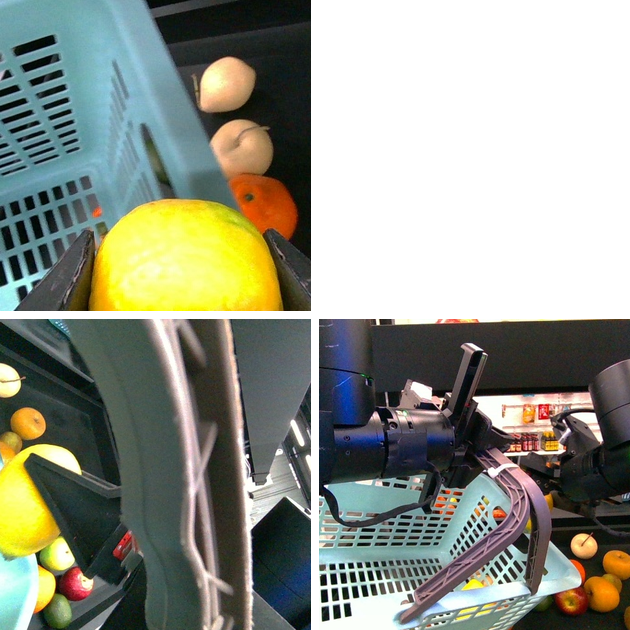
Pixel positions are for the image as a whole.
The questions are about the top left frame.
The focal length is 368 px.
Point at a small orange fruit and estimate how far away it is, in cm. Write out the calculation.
Location: (263, 204)
Edges: (248, 174), (289, 239)
Size in pixels = √((289 - 248)² + (239 - 174)²) = 77 px
Physical size ≈ 8.9 cm
Distance from the camera = focal length × physical size / size in pixels = 368 × 8.9 / 77 = 42.5 cm
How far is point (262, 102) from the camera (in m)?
0.564
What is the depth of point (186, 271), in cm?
7.6
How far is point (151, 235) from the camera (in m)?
0.082
